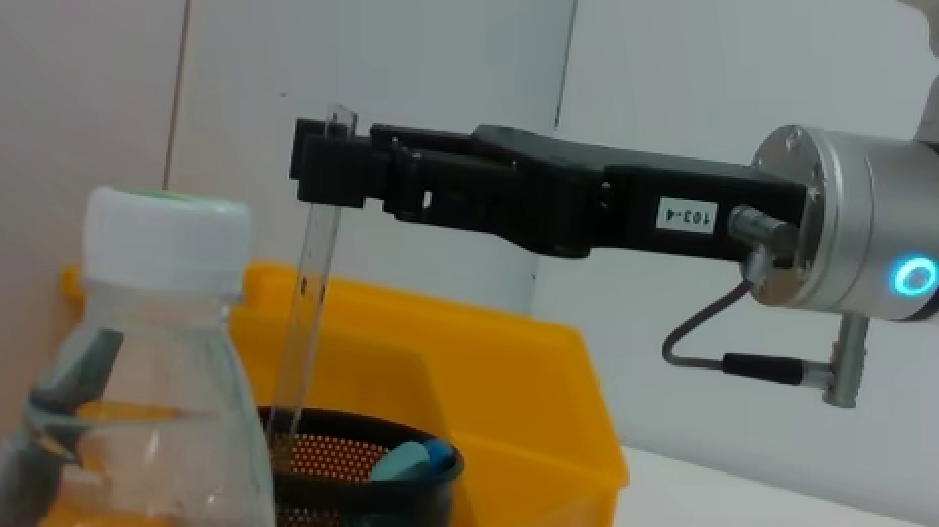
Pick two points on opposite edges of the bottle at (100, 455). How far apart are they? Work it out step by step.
True size ≈ 5.0 cm
Edge pixels: (5, 446), (268, 471)
Apparent size = √((268 - 5)² + (471 - 446)²) = 264 px
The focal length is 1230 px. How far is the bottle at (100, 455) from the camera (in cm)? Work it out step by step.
Distance = focal length × true size / apparent size = 1230 × 5.0 / 264 = 23.3 cm
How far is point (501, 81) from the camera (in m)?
0.83
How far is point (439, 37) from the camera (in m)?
0.76
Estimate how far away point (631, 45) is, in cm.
88.7
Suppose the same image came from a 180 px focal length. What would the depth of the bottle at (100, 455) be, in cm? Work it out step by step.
Distance = focal length × true size / apparent size = 180 × 5.0 / 264 = 3.4 cm
